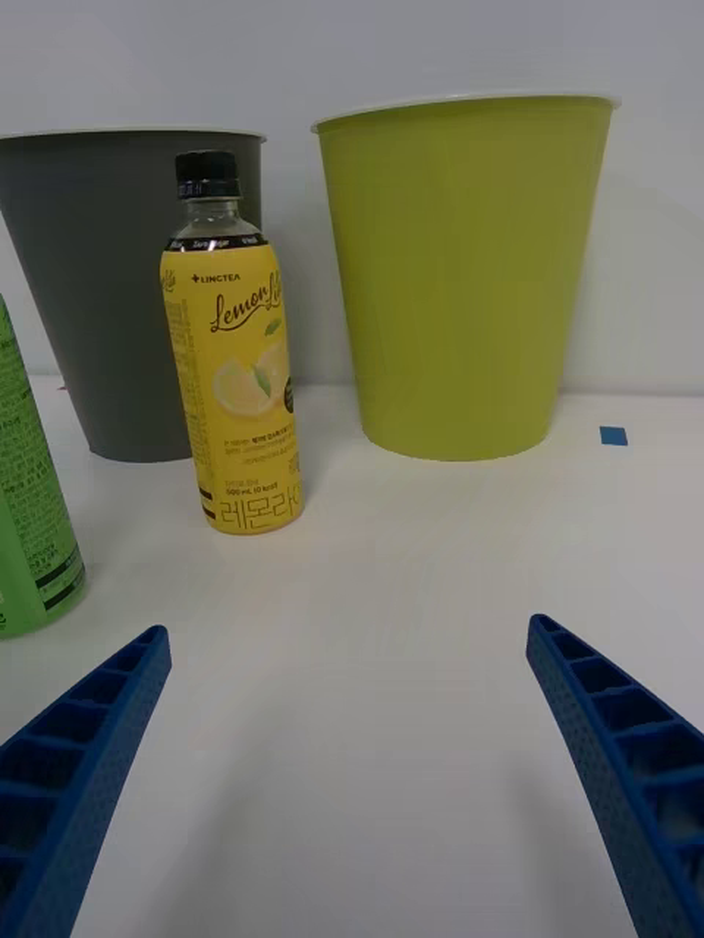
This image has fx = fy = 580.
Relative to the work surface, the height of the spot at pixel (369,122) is 8.8in.
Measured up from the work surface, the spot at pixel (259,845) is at 0.0in.
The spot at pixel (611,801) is 3.6in above the work surface.
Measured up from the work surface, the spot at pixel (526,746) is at 0.0in.
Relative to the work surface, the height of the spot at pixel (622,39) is 11.1in.
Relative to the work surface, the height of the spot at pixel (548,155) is 7.9in.
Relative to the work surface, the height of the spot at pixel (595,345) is 1.8in.
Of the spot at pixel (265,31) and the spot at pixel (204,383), the spot at pixel (204,383) is lower.
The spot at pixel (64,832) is 4.1in above the work surface.
